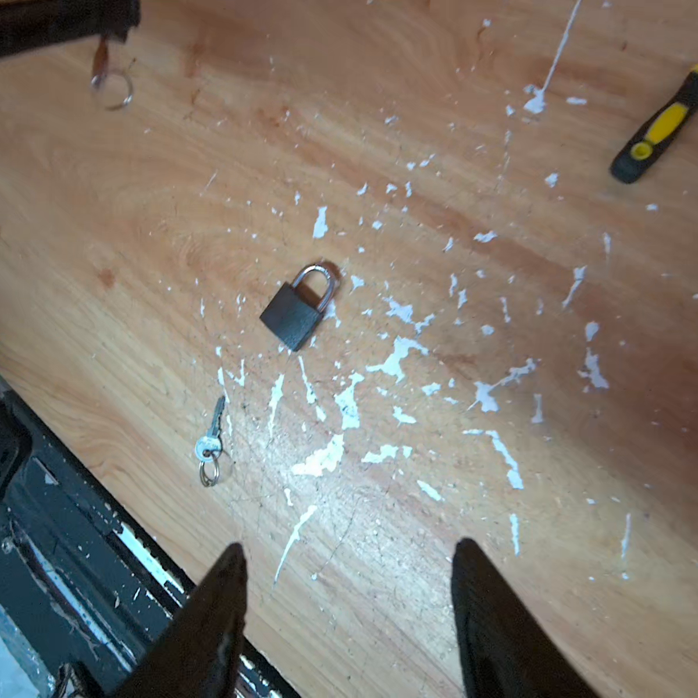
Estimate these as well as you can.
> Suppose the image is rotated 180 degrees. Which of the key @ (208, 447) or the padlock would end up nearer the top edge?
the key
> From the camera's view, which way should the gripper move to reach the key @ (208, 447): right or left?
left
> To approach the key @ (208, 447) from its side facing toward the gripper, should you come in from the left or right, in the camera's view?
right
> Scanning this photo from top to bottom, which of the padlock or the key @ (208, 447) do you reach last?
the key
